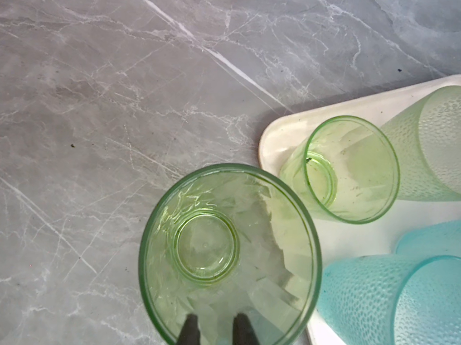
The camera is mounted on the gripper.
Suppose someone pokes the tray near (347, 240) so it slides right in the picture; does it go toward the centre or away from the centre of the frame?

away from the centre

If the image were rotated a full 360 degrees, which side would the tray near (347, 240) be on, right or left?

right

